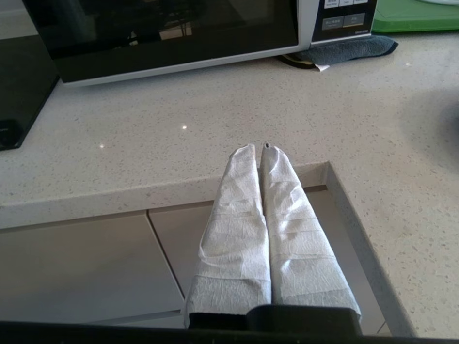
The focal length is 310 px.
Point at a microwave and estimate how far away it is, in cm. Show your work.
Position in the image: (116, 39)
Opposite edges: (43, 41), (334, 41)
Size in pixels = 334 - 43 = 291 px
True size ~ 41.9 cm
Depth = focal length * true size / size in pixels = 310 * 41.9 / 291 = 44.6 cm
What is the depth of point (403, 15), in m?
0.550
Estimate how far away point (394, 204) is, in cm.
29.0
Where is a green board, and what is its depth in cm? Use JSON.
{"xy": [404, 15], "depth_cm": 55.0}
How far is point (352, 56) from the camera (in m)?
0.474
